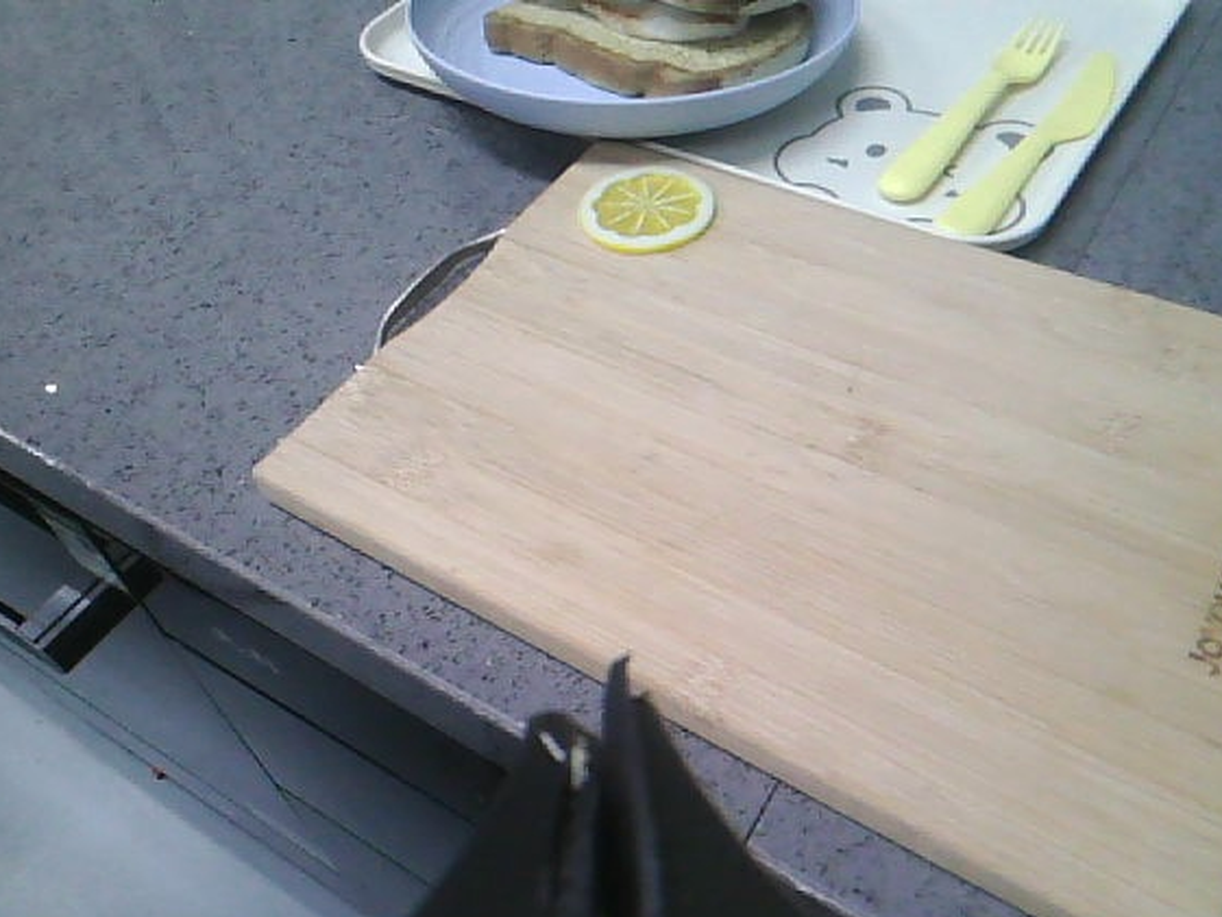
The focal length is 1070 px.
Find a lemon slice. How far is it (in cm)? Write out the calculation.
Pixel: (643, 208)
Edge pixels: (578, 217), (712, 202)
Apparent span = sqrt((712 - 578)^2 + (217 - 202)^2) = 135 px
True span: about 5.8 cm
Distance = focal length * true span / apparent span = 1070 * 5.8 / 135 = 46.0 cm
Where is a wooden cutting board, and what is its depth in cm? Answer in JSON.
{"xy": [911, 506], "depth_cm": 35.8}
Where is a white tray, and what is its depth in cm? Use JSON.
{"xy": [824, 147], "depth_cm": 51.0}
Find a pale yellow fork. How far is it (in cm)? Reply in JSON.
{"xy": [1027, 55], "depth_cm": 53.1}
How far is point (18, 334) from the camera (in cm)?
47.7
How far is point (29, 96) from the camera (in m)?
0.610
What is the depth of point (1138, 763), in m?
0.297
